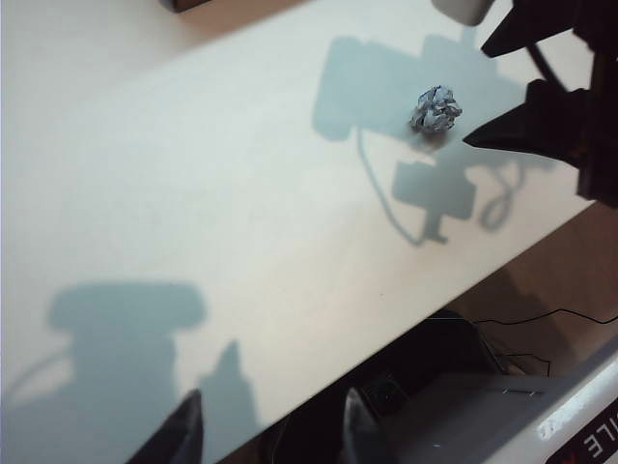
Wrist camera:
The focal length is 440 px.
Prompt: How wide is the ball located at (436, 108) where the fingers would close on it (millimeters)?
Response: That'd be about 30 millimeters.

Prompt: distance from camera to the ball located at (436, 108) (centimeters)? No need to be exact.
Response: Roughly 33 centimeters from the viewpoint.

